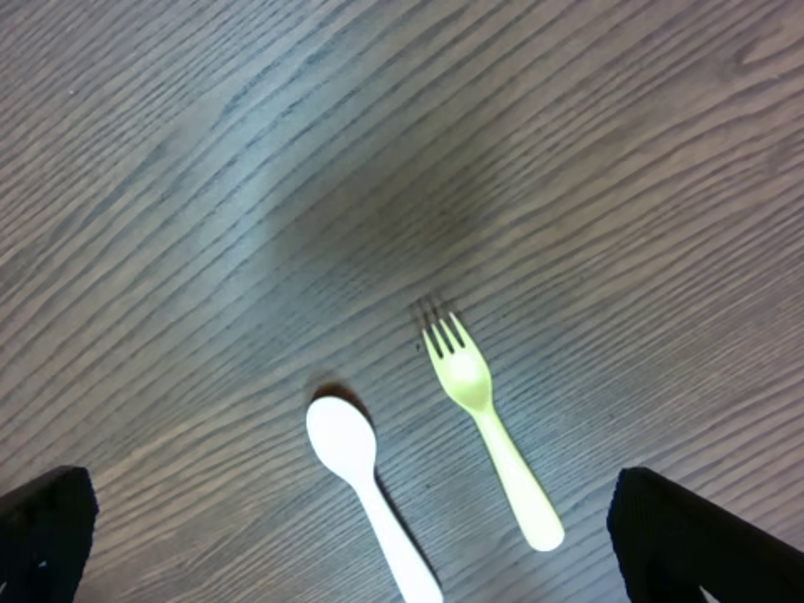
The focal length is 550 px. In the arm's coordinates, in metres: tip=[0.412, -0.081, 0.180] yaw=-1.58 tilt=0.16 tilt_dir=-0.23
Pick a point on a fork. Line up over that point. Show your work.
Fork: at (458, 360)
Going straight down, the gripper lands at: (332, 269)
Error right in the image ≈ 0.064 m
Error up in the image ≈ -0.047 m
Image right, in the arm's axes = (cos(yaw), sin(yaw)) = (cos(-1.58), sin(-1.58)) = (-0.009, -1.000)
Image up, in the arm's axes = (-sin(yaw), cos(yaw)) = (1.000, -0.009)
Move = error right × image right + error up × image up = 0.064 × (-0.009, -1.000) + (-0.047) × (1.000, -0.009) = (-0.048, -0.064) m
Goal = tip + move = (0.412, -0.081) + (-0.048, -0.064) = (0.364, -0.145) m
Length of the move = √((-0.048)² + (-0.064)²) = 0.080 m
Lined up already (within 0.02 m)? 0.080 ≥ 0.02, so no
